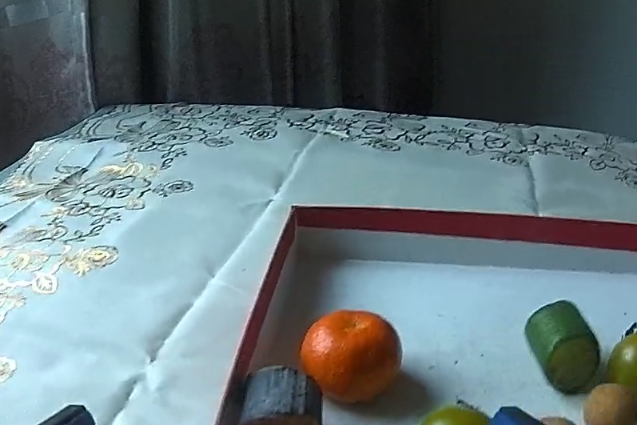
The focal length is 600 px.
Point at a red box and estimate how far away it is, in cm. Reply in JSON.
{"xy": [374, 254], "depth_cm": 36.9}
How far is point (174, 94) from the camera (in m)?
0.763
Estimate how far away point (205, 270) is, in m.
0.373
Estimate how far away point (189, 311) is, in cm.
33.7
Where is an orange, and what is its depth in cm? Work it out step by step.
Pixel: (352, 352)
Edge pixels: (320, 318), (384, 388)
Apparent size = √((384 - 320)² + (388 - 318)²) = 95 px
Actual size ≈ 4.3 cm
Distance from the camera = focal length · actual size / apparent size = 600 · 4.3 / 95 = 27.2 cm
